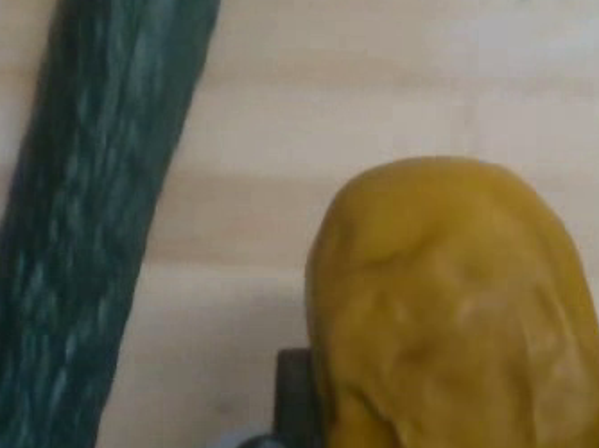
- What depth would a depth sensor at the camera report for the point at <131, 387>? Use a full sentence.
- Looking through the camera, the point at <131, 387> is about 26.0 centimeters away.
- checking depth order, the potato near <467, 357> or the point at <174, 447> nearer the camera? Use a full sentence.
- In the comparison between the potato near <467, 357> and the point at <174, 447>, the closer to the camera is the potato near <467, 357>.
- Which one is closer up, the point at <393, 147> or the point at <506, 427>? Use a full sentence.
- Between the point at <506, 427> and the point at <393, 147>, the nearer to the camera turns out to be the point at <506, 427>.
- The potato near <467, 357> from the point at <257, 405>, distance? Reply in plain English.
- Straight-line distance, the potato near <467, 357> to the point at <257, 405>: 11.5 centimeters.
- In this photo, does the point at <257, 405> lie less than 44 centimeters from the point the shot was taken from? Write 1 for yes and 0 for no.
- 1
